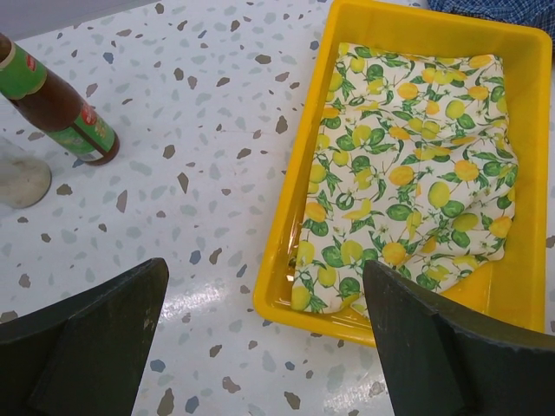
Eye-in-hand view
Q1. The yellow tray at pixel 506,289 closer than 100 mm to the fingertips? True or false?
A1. False.

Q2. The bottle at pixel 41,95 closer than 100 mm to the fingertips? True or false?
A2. False.

